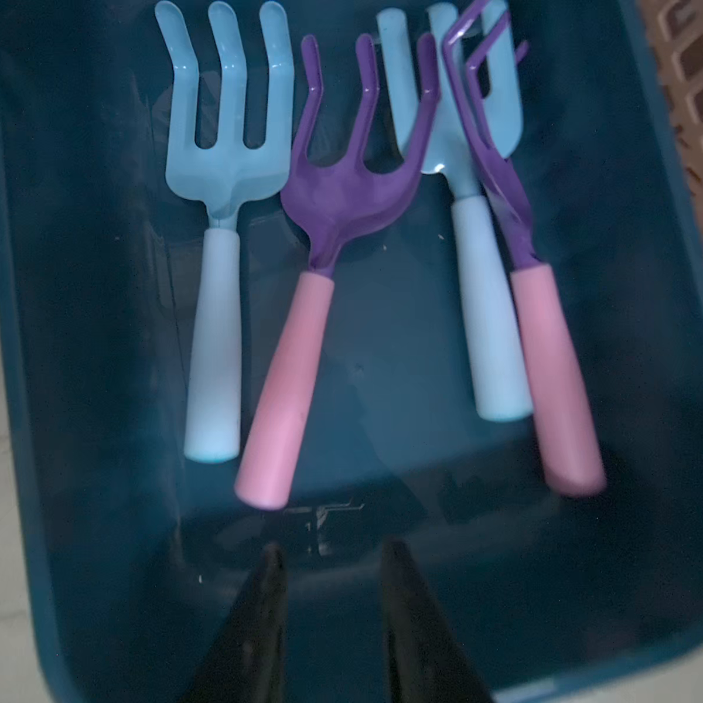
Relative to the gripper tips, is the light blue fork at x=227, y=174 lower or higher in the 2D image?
higher
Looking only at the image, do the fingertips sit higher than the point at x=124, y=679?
yes
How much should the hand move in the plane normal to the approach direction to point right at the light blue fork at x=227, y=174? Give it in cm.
5.3 cm left, 7.0 cm up
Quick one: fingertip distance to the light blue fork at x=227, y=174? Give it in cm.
16.3 cm
